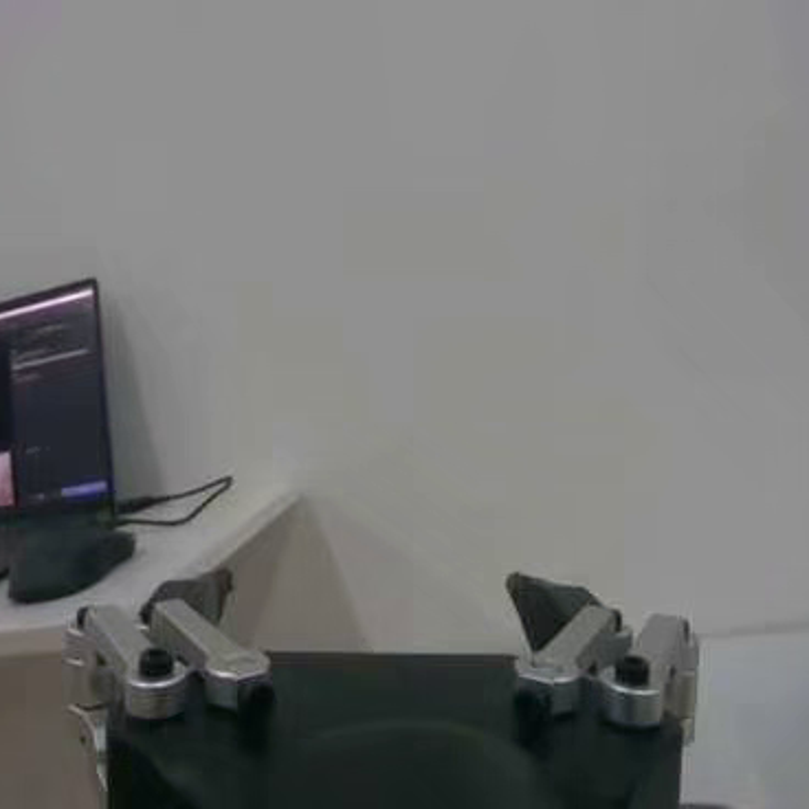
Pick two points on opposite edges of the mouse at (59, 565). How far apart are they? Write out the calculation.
True size ≈ 7.2 cm
Edges: (13, 568), (120, 563)
Size in the image = √((120 - 13)² + (568 - 563)²) = 107 px
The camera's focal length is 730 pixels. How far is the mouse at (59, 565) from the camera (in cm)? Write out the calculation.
Distance = focal length · true size / size in the image = 730 · 7.2 / 107 = 49.1 cm
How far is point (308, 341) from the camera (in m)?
0.727
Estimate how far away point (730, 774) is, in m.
0.482
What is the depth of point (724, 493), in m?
0.651
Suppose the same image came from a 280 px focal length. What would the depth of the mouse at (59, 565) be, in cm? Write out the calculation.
Distance = focal length · true size / size in the image = 280 · 7.2 / 107 = 18.8 cm
